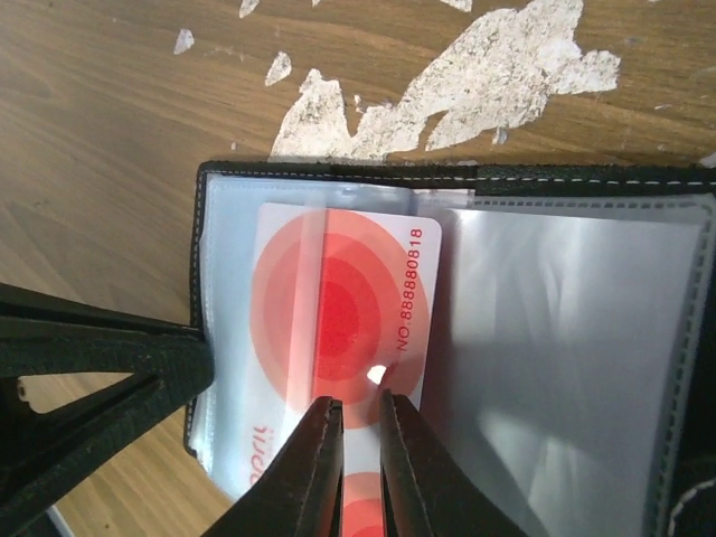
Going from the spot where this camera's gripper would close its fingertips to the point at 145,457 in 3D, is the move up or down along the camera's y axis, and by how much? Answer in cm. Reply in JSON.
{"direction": "down", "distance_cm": 4.5}

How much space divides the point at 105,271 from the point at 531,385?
0.183 metres

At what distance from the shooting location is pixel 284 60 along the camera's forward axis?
131 millimetres

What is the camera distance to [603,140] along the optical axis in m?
0.086

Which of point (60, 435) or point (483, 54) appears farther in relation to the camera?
point (60, 435)

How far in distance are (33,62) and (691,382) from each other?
30.4cm

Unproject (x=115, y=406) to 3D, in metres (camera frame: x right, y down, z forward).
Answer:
(-0.073, 0.041, 0.129)

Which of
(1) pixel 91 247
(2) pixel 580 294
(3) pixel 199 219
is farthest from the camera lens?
(1) pixel 91 247

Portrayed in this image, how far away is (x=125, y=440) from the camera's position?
126mm

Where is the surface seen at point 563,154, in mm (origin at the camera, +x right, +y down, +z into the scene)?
(42, -24, 90)

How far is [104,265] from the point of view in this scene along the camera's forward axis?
7.65 inches

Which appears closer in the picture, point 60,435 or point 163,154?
point 60,435

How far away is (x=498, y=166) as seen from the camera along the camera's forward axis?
0.095 meters

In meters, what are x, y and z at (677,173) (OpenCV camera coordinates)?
(0.056, -0.017, 0.076)

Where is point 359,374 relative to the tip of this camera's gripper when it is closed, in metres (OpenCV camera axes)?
(-0.001, -0.008, 0.008)

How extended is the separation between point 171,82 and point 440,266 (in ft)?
0.425

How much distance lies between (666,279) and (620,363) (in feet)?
0.056

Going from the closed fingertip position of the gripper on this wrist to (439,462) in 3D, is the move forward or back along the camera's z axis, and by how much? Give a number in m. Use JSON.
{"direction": "back", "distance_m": 0.031}

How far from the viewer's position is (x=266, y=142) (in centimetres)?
13.6

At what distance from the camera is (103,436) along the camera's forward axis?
0.400ft

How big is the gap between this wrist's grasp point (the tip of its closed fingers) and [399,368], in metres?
0.014

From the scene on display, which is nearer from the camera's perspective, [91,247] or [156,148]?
[156,148]

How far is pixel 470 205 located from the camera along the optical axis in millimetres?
95

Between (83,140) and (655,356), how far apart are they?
232 mm

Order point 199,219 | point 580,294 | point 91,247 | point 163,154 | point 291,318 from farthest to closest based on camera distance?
point 91,247 > point 163,154 > point 199,219 > point 291,318 > point 580,294

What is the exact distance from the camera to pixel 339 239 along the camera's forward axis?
4.14 inches

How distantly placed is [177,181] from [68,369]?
7.7cm
